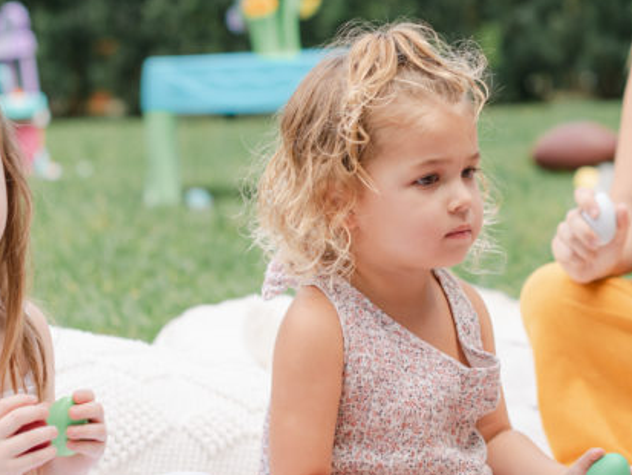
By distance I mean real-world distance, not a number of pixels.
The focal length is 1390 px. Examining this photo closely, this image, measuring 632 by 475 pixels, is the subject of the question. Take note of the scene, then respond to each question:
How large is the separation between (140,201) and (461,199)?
18.7 ft

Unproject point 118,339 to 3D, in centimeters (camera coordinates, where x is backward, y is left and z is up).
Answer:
(-334, 46, -24)

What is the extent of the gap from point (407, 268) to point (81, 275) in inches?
136

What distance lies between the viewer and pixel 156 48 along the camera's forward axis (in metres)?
12.4

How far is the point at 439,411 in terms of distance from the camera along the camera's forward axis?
7.44 feet

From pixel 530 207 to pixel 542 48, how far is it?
440 centimetres

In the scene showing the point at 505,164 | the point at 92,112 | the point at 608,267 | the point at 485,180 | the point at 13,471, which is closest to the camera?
the point at 13,471

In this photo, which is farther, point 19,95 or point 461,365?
point 19,95

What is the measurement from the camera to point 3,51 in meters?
10.1

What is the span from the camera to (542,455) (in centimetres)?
241

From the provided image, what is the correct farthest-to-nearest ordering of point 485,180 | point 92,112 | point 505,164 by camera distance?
point 92,112 > point 505,164 > point 485,180

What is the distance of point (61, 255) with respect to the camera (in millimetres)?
6035

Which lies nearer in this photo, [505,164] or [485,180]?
[485,180]

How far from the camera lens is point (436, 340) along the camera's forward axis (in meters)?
2.33

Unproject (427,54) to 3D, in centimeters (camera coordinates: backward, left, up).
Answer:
(-219, -18, 29)

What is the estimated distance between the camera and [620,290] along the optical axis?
3105 millimetres

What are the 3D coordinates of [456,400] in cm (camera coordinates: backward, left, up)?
(-229, -23, -27)

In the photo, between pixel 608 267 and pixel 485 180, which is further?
pixel 608 267

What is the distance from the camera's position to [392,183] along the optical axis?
2139 mm

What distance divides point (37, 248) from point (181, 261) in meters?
0.81

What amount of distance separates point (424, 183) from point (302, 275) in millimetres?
255

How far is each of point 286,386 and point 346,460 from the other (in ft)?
0.55

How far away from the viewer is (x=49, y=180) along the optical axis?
343 inches
